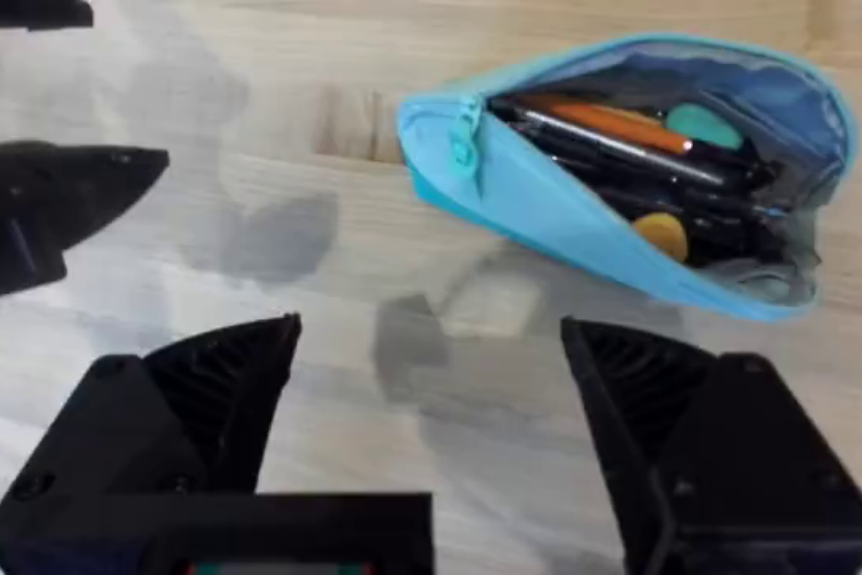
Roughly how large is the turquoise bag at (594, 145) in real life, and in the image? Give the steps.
True size ≈ 21.8 cm
Edges: (406, 101), (827, 200)
Size in the image = √((827 − 406)² + (200 − 101)²) = 432 px
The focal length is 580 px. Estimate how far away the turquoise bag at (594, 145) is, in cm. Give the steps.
Depth = focal length × true size ÷ size in the image = 580 × 21.8 ÷ 432 = 29.3 cm
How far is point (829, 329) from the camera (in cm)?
33.3
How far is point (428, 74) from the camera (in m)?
0.38
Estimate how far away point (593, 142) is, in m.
0.33
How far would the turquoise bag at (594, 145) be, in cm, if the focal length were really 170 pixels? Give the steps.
Depth = focal length × true size ÷ size in the image = 170 × 21.8 ÷ 432 = 8.6 cm
